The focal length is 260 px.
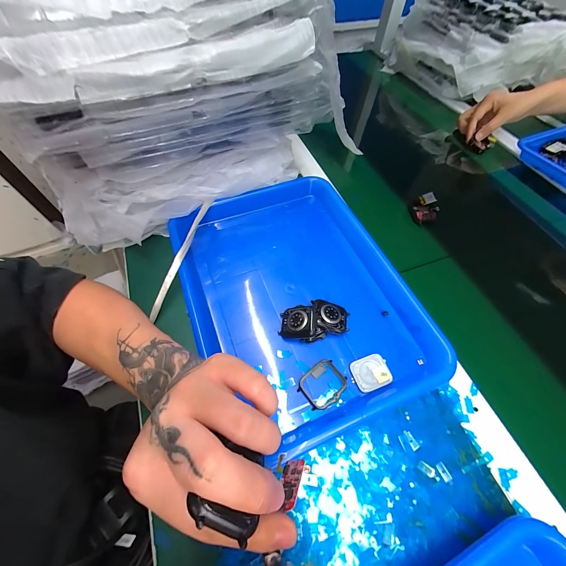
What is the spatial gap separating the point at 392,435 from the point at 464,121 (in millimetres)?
599

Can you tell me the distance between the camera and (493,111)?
1.586 ft

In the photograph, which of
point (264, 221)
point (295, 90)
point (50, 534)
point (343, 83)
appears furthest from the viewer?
point (343, 83)

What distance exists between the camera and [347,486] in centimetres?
23.3

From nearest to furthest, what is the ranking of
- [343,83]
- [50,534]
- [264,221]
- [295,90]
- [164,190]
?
[50,534] < [295,90] < [164,190] < [264,221] < [343,83]

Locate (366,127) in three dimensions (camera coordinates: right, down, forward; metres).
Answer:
(0.286, -0.533, 0.876)

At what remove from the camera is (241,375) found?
0.148 meters

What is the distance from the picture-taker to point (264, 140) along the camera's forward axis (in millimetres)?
335

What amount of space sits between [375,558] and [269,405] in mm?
185

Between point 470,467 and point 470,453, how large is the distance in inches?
0.46

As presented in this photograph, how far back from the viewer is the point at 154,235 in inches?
14.71

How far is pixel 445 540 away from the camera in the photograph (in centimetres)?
21.6

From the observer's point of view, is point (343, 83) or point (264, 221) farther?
point (343, 83)

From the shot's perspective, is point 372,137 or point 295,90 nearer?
point 295,90

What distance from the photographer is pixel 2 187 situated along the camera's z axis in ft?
3.122

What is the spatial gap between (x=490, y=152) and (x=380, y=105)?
1.260 feet

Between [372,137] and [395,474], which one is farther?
[372,137]

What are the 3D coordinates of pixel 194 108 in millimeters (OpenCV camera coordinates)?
(-91, -179, 263)

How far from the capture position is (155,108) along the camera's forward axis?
0.249 m

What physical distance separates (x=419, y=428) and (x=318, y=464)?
0.107 metres

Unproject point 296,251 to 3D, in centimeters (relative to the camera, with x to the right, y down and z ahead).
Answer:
(2.6, -5.9, 47.5)

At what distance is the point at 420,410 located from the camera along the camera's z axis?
0.262 metres

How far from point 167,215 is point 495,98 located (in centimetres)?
62.0
